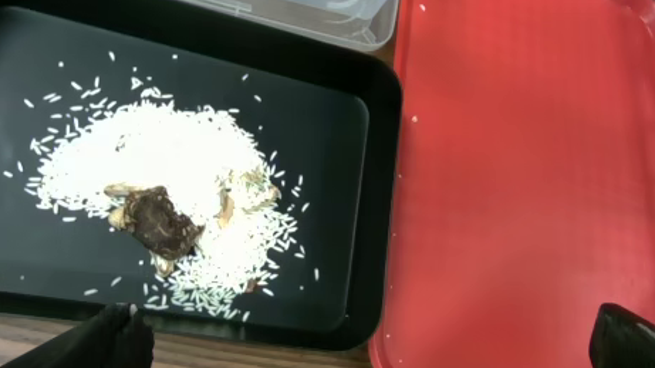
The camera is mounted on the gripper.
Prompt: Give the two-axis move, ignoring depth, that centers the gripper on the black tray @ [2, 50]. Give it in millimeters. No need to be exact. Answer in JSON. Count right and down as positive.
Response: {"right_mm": -218, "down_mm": -15}

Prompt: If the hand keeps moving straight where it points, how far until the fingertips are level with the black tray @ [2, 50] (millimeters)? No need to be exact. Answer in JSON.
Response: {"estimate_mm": 200}

